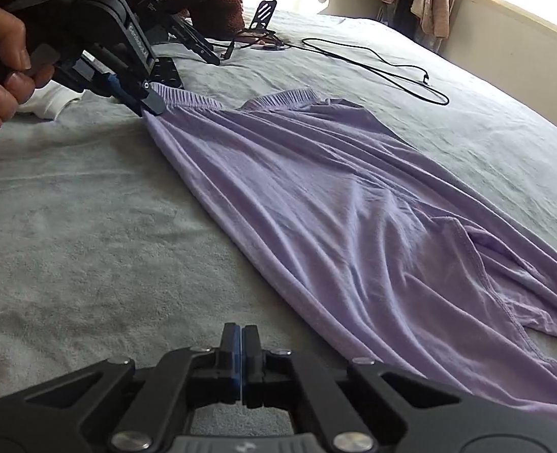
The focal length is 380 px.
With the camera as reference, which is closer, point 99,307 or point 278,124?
point 99,307

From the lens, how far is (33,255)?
17.3cm

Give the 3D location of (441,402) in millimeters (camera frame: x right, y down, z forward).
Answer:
(36, 37, 70)

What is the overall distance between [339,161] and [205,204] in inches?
4.39

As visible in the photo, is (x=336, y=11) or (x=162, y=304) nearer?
(x=162, y=304)

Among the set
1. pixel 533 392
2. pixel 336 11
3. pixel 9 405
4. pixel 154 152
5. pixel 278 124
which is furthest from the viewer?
pixel 336 11

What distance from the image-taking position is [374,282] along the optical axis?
19.3 centimetres

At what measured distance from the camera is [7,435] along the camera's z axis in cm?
4.6

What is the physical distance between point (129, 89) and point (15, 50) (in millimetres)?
113

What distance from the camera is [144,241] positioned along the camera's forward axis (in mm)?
207

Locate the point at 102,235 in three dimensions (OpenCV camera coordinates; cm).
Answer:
(-10.1, 0.5, 20.1)

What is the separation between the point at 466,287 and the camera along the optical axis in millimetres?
204

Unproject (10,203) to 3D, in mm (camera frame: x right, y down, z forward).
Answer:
(-171, -17, 199)

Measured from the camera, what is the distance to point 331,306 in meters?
0.178

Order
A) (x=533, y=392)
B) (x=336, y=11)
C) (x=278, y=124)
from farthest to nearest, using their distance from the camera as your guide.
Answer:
(x=336, y=11) → (x=278, y=124) → (x=533, y=392)

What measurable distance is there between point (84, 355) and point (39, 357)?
0.81 inches

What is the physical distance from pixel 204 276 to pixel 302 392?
129 millimetres

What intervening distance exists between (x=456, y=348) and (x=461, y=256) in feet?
0.228

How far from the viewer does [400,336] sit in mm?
168

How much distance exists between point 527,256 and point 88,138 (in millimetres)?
363

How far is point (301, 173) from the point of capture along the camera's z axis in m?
0.263

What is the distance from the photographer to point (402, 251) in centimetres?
21.3
